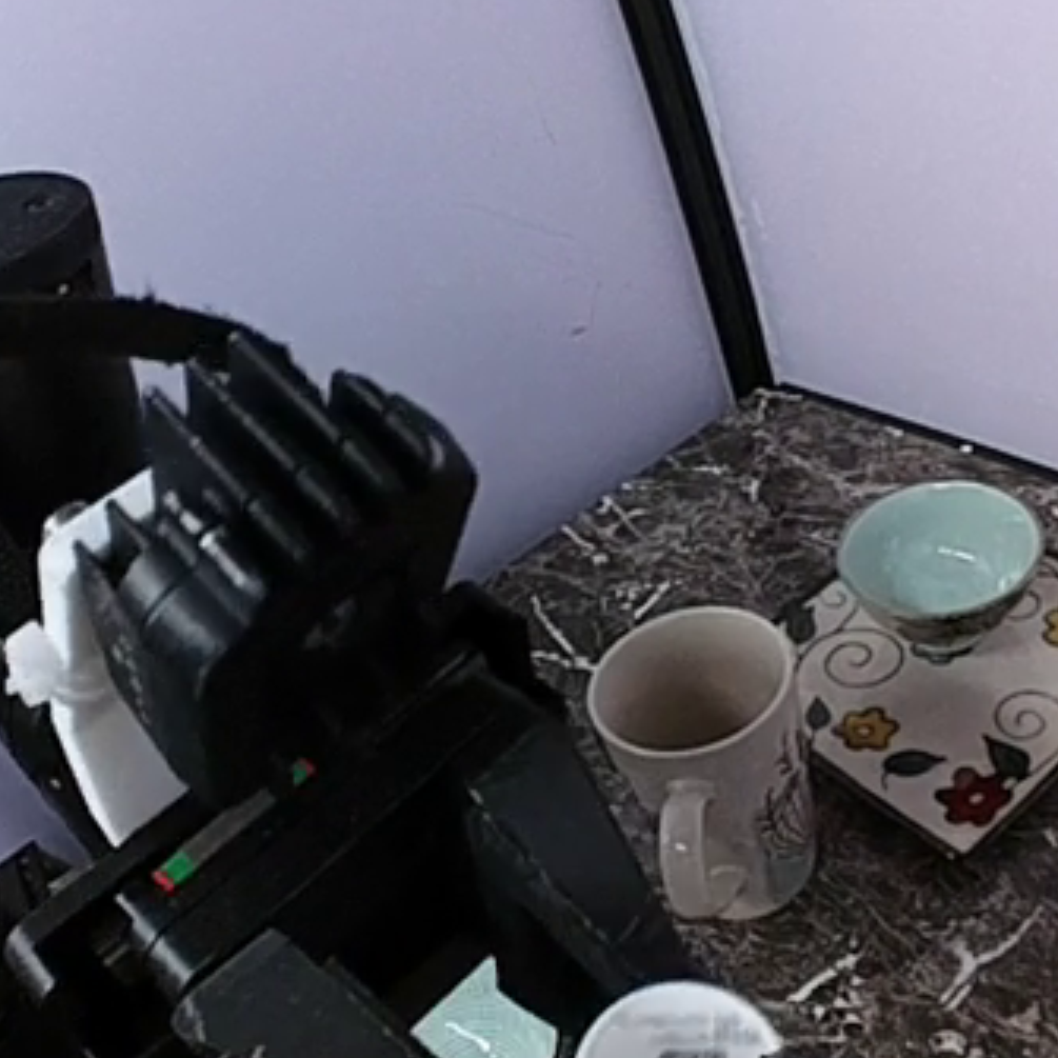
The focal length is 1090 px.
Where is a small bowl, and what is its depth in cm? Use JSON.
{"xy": [936, 557], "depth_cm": 60.5}
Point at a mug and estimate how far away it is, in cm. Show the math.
Pixel: (690, 693)
Opposite edges: (681, 610), (721, 917)
Span in pixels = √((721 - 681)² + (917 - 610)²) = 310 px
Real span ≈ 14.2 cm
Depth = focal length × real span / span in pixels = 1090 × 14.2 / 310 = 49.9 cm
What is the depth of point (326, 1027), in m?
0.132
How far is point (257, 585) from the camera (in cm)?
8.7
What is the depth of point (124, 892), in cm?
14.5
